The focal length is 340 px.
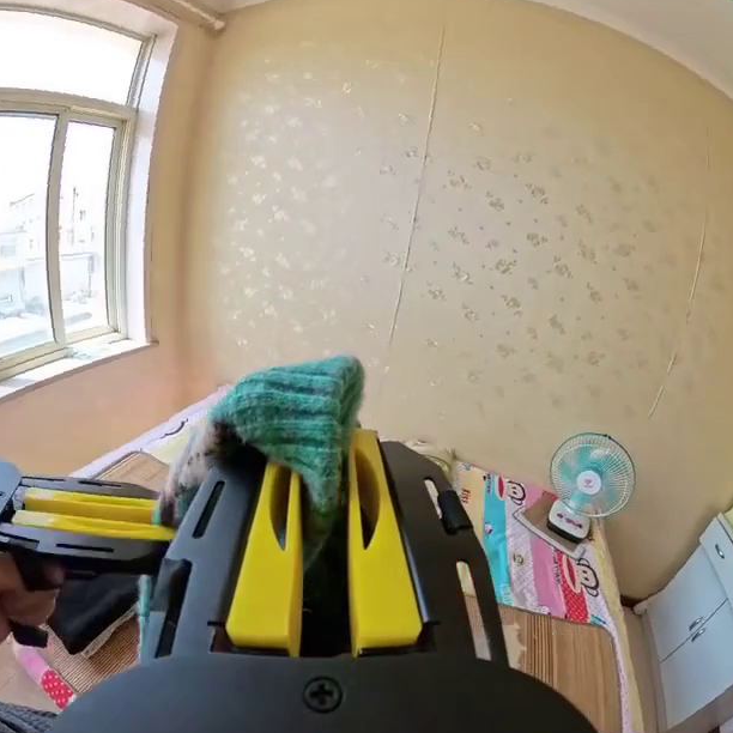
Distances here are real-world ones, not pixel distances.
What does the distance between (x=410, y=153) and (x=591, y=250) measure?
0.862m

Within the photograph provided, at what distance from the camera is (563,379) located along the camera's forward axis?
1.417 meters

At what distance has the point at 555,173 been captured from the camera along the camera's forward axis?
4.020 feet

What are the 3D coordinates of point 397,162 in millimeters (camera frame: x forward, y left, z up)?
(1393, -157, 914)

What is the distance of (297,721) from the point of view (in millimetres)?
30

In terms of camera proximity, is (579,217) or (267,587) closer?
(267,587)

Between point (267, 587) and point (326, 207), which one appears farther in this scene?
point (326, 207)

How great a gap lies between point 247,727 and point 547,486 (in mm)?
1884

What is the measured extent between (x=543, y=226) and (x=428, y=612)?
158.7 centimetres

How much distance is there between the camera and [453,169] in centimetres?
134.0

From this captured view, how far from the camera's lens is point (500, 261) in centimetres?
138.3

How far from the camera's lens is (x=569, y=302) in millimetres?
1339

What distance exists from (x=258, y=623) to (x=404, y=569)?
0.111 feet

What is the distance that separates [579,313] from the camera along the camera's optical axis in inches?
52.62

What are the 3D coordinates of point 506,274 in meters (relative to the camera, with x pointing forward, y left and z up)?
(1.391, -0.598, 0.405)

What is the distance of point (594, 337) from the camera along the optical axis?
4.388ft

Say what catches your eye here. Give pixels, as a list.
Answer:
- small fan (592, 478)
- white cabinet (706, 628)
